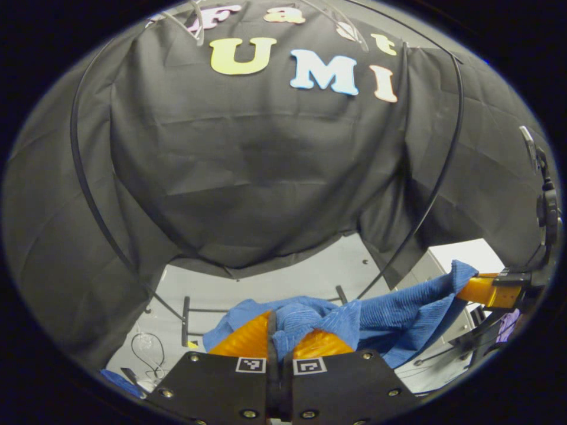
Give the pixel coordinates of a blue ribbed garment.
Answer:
(393, 316)

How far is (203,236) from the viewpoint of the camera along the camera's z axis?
3.148 feet

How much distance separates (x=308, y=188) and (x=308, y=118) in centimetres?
38.9

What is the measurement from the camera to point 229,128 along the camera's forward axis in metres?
0.69

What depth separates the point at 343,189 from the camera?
3.281 feet

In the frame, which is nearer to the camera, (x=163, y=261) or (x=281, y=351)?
(x=281, y=351)

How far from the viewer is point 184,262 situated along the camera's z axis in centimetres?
106.0

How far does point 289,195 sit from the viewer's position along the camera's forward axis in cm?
92.6

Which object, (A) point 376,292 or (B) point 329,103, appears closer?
(B) point 329,103

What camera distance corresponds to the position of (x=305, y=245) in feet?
3.79

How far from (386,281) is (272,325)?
121.4 cm

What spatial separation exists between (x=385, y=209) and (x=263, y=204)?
0.82m

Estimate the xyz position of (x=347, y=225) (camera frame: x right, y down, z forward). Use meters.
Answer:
(0.417, 0.092, 1.171)

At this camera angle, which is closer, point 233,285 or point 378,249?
point 233,285

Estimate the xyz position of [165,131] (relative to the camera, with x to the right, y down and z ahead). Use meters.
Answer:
(-0.509, -0.401, 0.626)

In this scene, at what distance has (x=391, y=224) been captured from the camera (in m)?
1.13

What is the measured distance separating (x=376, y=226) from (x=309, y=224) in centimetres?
51.6

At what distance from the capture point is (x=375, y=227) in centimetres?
120.4
